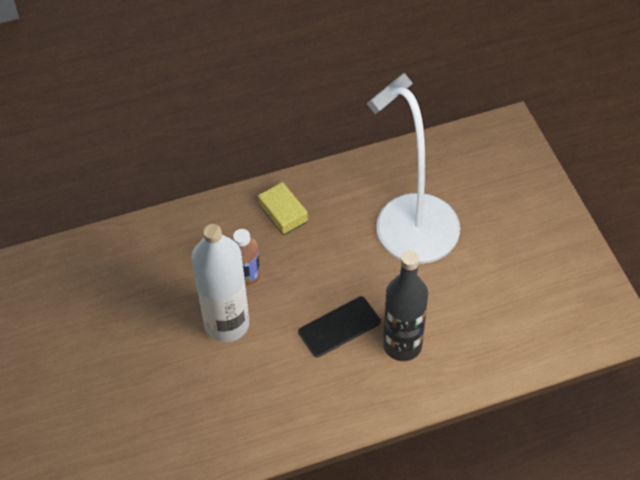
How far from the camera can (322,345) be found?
2.28 m

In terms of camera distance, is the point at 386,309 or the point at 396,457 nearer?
the point at 386,309

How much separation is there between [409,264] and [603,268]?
1.768ft

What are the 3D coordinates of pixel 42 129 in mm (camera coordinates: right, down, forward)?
(-809, -322, 3488)

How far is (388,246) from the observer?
7.870 ft

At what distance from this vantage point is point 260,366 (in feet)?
7.44

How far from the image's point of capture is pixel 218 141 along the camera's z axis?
11.330 ft

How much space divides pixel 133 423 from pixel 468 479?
98.3cm

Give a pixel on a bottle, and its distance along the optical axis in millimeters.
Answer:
(405, 311), 2118 millimeters

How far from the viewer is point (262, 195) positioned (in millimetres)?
2450

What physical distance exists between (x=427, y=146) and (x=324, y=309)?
0.46m

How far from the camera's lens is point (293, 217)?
241.8 cm

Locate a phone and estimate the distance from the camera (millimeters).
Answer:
(339, 326), 2306 millimeters

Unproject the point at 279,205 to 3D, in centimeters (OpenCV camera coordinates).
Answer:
(-8.2, -7.0, 243.6)

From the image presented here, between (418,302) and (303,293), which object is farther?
(303,293)

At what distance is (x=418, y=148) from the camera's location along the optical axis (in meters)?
2.23

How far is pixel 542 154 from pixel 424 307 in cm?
58.4

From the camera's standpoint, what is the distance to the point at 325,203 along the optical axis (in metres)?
2.48

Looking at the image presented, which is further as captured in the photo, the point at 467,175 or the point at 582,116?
the point at 582,116
